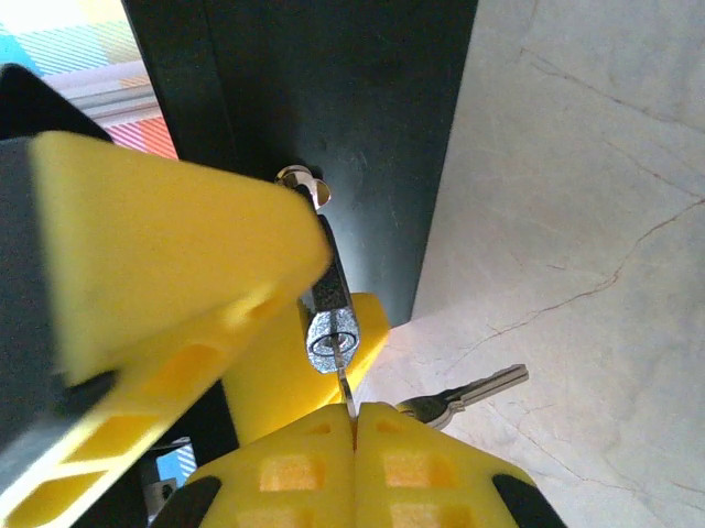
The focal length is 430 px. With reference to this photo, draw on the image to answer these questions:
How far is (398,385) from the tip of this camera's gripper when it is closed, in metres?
0.215

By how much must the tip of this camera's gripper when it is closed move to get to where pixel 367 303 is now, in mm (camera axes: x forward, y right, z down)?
(41, 5, -23)

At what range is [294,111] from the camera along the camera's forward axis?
11.5 cm

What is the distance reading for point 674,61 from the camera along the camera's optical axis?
7.4cm

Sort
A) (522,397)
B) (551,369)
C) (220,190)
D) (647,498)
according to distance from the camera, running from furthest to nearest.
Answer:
(522,397), (551,369), (647,498), (220,190)

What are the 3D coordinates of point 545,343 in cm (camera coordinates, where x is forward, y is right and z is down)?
(13.2, 6.1, 2.4)

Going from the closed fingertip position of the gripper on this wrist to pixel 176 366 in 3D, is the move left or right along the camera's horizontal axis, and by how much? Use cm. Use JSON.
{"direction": "left", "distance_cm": 2.5}

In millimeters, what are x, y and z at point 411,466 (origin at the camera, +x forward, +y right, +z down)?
(71, 10, 33)

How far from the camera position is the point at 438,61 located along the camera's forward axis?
0.124m

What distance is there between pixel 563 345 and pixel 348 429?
0.077 metres

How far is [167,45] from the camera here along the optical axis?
0.091 metres

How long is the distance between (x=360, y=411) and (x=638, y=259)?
0.068 meters

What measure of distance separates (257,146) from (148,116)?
28.01 inches

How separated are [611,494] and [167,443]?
0.133 m

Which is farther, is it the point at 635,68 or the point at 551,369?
the point at 551,369

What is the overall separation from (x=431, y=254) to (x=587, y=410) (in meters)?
0.087

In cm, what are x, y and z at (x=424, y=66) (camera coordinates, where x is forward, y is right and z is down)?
(12.3, 2.2, -5.7)

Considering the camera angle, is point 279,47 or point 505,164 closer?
point 279,47

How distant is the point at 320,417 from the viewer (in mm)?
83

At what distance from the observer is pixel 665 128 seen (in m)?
0.079

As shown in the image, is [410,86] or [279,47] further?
[410,86]

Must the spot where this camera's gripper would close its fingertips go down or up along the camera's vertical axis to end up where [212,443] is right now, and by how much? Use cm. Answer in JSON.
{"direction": "down", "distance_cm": 1.9}

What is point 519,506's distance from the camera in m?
0.055

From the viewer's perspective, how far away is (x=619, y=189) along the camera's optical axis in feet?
0.300

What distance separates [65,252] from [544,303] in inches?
4.71

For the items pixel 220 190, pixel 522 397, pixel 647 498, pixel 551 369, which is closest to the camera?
pixel 220 190

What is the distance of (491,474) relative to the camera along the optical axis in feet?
0.205
